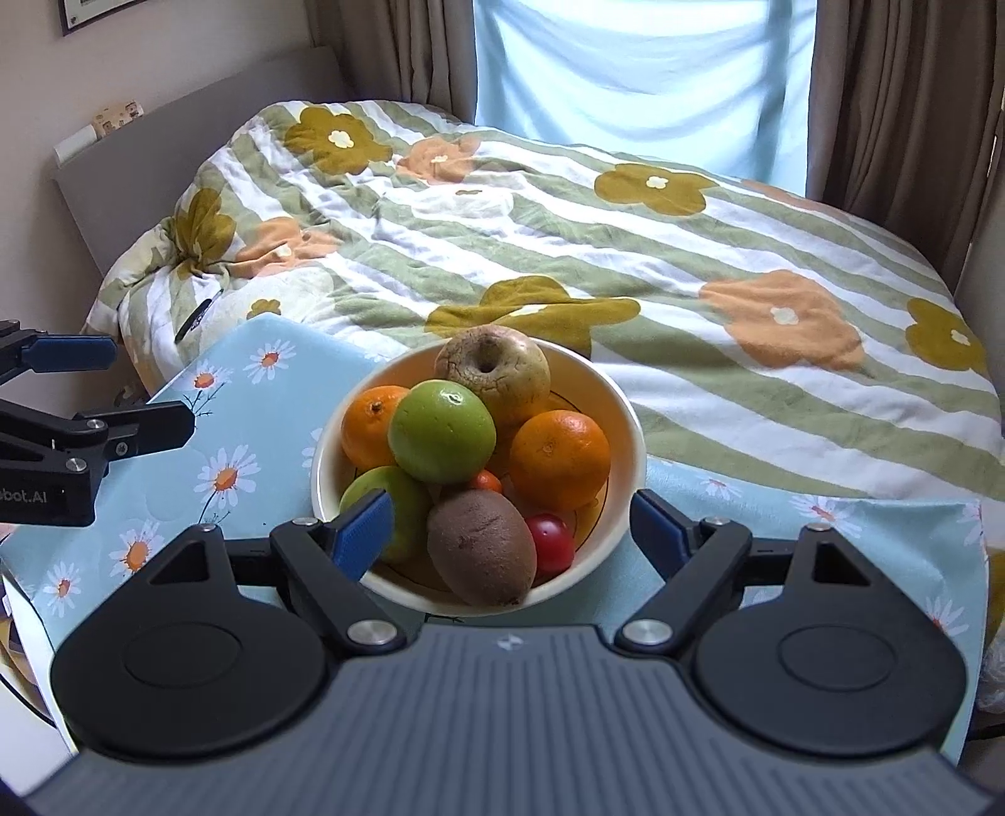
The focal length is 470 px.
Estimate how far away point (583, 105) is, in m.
1.32
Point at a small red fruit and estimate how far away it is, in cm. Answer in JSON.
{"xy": [552, 543], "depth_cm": 23.1}
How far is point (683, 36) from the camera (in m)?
1.01
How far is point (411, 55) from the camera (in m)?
1.26
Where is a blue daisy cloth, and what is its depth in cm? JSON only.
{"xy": [264, 401], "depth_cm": 36.1}
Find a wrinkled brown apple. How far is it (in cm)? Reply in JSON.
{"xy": [492, 370], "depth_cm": 27.6}
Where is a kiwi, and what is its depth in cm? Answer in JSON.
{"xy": [481, 547], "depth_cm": 20.2}
